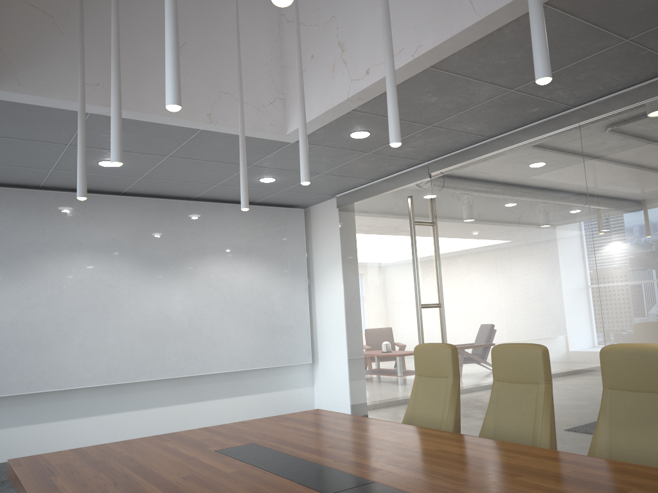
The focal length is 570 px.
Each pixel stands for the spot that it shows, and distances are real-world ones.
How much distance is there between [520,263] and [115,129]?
4.23 meters

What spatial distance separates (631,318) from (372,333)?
11.9ft

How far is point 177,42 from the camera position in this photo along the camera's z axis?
2.62 metres

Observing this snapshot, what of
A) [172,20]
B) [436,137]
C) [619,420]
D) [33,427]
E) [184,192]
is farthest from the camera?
[184,192]

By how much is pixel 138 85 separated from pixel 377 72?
2.06 meters

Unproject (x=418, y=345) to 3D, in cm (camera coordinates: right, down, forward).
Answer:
(73, 81, 464)

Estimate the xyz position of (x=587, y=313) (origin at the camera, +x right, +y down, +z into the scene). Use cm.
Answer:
(241, 63, 531)

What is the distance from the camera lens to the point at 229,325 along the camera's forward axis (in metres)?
8.27

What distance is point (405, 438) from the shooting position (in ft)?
11.4

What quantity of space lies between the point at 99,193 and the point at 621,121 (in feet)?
20.6

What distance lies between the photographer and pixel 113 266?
24.5 feet

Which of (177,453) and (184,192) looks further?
(184,192)

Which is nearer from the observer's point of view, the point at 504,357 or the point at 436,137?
the point at 504,357

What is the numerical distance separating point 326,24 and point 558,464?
4052 millimetres

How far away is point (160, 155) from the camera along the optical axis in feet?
20.2

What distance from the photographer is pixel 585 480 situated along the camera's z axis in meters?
2.44

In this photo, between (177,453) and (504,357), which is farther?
(504,357)

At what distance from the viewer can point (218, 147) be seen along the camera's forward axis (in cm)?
602

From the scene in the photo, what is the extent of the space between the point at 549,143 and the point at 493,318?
193cm

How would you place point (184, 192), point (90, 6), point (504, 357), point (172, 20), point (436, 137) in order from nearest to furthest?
point (172, 20)
point (504, 357)
point (90, 6)
point (436, 137)
point (184, 192)

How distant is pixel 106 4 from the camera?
4837mm

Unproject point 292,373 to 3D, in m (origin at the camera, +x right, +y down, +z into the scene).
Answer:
(-0.57, 2.00, 8.99)

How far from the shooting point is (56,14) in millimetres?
4595
